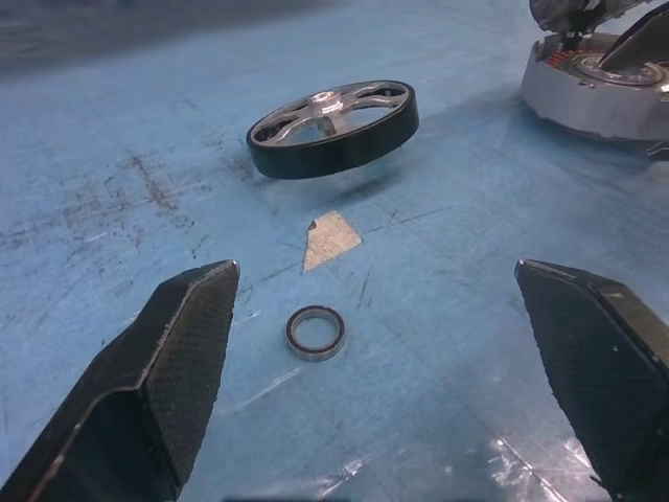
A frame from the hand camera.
- Tell me the distance from the viewpoint to the spot at <125, 183>. Give it in cm.
- approximately 20.7 centimeters
- is the camera less than 30 centimeters away from the spot at <392, 123>
- yep
- Estimate the camera's range to the spot at <539, 55>. Give it in cm.
- approximately 23.2 centimeters
